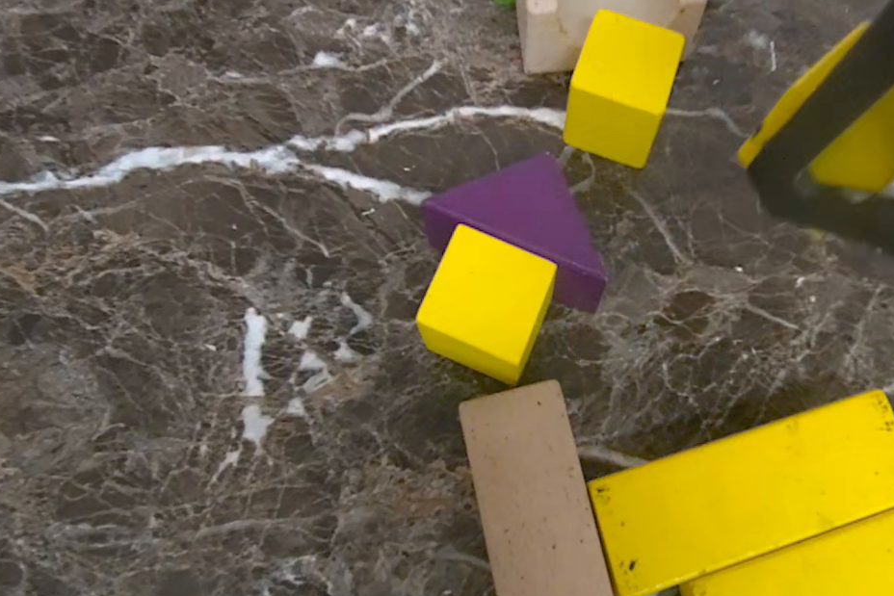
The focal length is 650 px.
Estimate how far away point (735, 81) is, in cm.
23.8
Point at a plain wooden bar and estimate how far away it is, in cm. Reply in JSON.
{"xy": [549, 581], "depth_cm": 16.8}
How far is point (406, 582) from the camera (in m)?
0.179
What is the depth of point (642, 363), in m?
0.202
